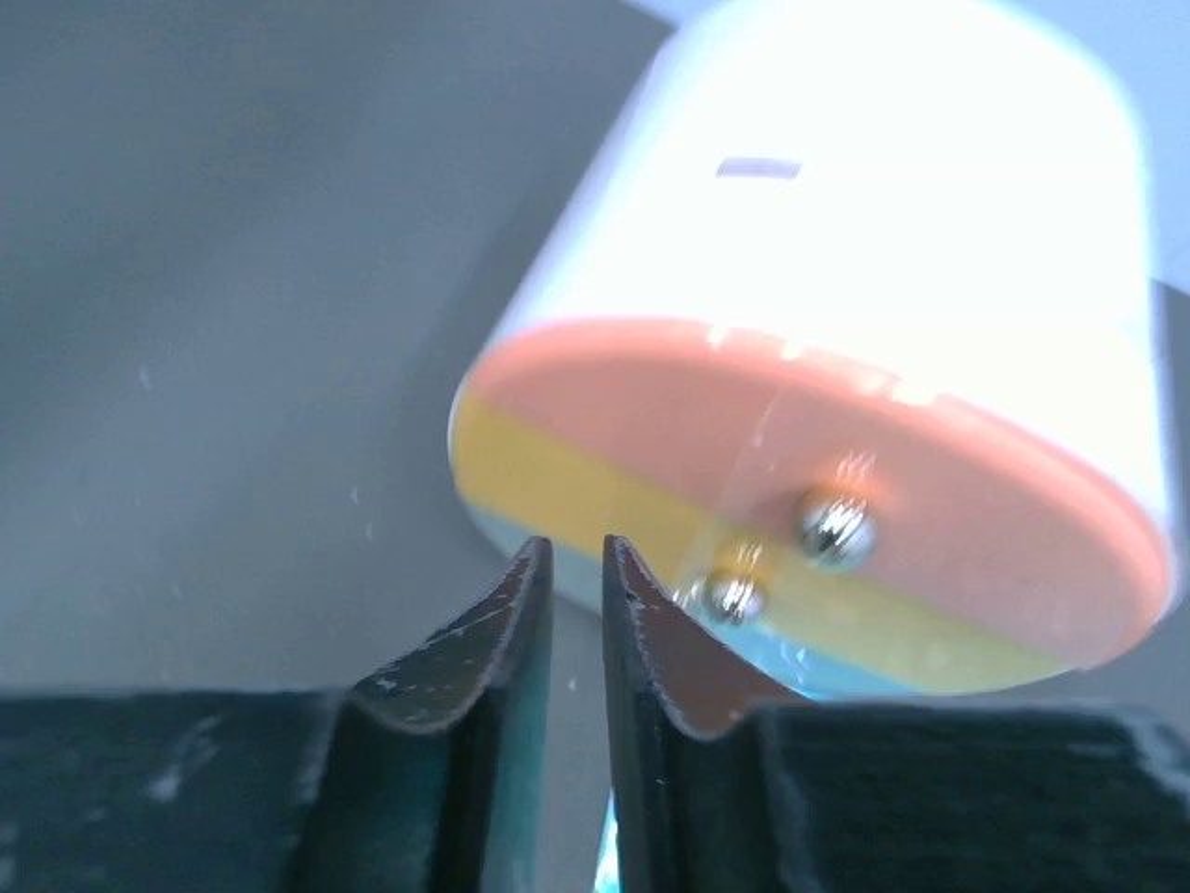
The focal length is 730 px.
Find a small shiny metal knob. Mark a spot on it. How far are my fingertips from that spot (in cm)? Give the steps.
Where the fingertips would meet: pixel (576, 551), depth ≈ 14.9 cm
Small shiny metal knob: pixel (837, 531), depth ≈ 18.3 cm
Forward = object depth − fingertip depth = 18.3 − 14.9 = 3.4 cm
Right of the fingertips ≈ 6.5 cm
Down from the fingertips ≈ 0.0 cm
Distance = √(forward² + right² + down²) = √(3.4² + 6.5² + 0.0²) = 7.3 cm
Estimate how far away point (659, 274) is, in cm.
17.4
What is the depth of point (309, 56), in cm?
49.7
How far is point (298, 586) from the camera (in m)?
0.353
